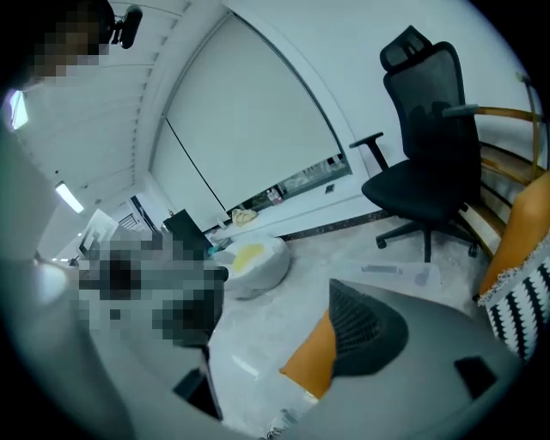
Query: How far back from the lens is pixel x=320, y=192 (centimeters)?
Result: 114
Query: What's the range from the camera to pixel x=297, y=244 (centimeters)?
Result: 130
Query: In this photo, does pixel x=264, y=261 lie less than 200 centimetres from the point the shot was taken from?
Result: Yep
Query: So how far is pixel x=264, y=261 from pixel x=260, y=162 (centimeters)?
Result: 96
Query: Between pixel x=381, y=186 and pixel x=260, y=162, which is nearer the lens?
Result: pixel x=381, y=186
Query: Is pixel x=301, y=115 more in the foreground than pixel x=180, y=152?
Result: Yep
